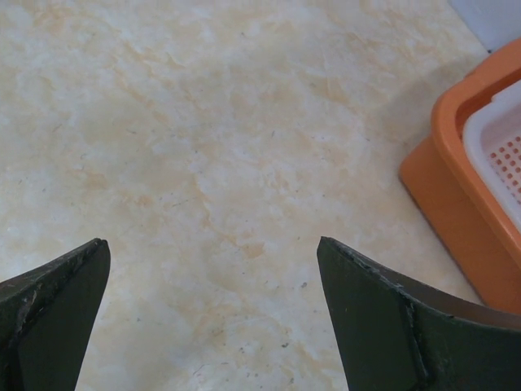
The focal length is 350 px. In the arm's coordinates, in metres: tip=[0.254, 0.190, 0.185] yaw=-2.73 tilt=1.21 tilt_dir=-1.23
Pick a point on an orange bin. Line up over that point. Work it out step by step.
Orange bin: pixel (508, 276)
Going straight down, the gripper lands at: (178, 285)
Error right in the picture: about 0.277 m
Error up in the picture: about 0.005 m
Picture right, in the arm's axes = (cos(yaw), sin(yaw)) = (cos(-2.73), sin(-2.73)) = (-0.916, -0.400)
Picture up, in the arm's axes = (-sin(yaw), cos(yaw)) = (0.400, -0.916)
Move = error right * picture right + error up * picture up = 0.277 * (-0.916, -0.400) + 0.005 * (0.400, -0.916) = (-0.252, -0.115) m
Goal = tip + move = (0.254, 0.190) + (-0.252, -0.115) = (0.002, 0.075) m
Length of the move = sqrt((-0.252)^2 + (-0.115)^2) = 0.277 m
Already lined up (within 0.02 m)? 0.277 >= 0.02, so no
